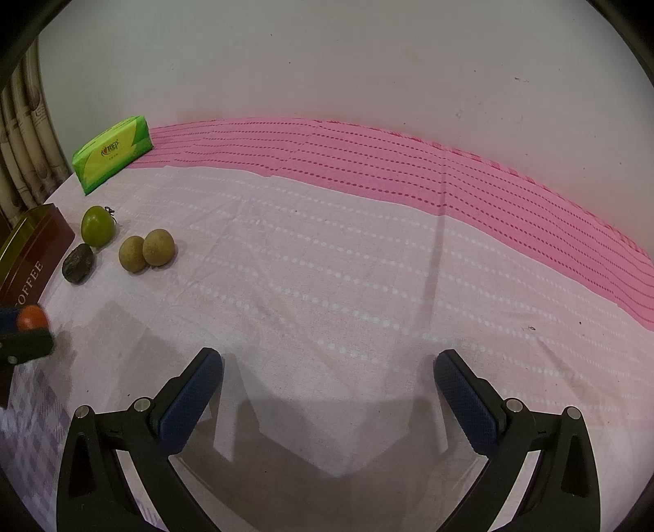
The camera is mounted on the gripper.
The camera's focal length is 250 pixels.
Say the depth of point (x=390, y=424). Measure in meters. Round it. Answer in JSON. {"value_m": 0.09}
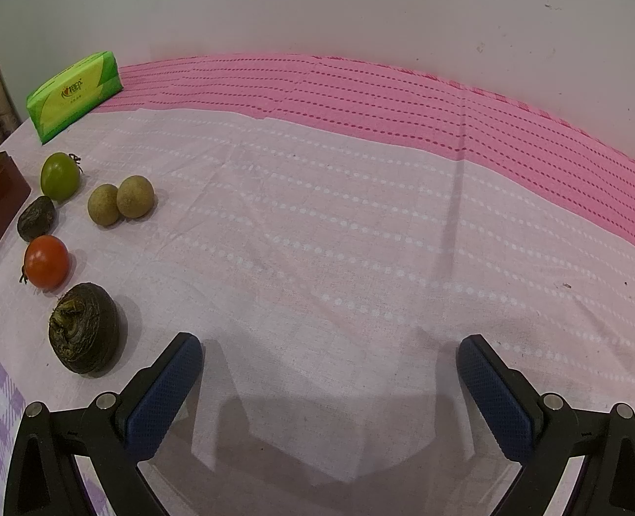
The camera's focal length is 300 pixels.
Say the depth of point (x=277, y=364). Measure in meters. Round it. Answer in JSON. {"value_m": 0.11}
